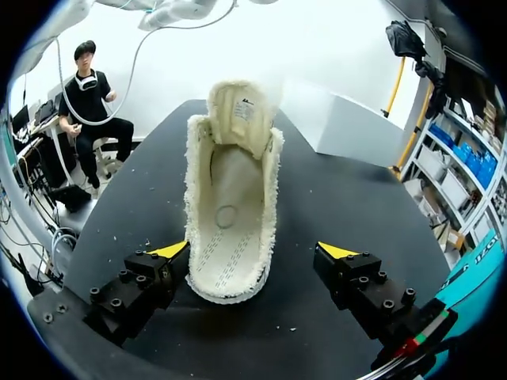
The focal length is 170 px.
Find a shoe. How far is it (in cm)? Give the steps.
Location: (240, 107)
Opposite edges: (186, 190), (276, 195)
Size in pixels = sqrt((276 - 186)^2 + (195 - 190)^2) = 90 px
Physical size: about 7.3 cm
Depth = focal length * physical size / size in pixels = 170 * 7.3 / 90 = 13.8 cm
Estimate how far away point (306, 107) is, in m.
0.398
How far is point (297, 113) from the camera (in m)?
0.456
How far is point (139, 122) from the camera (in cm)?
140.4
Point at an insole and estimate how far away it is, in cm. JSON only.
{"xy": [227, 271], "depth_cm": 11.7}
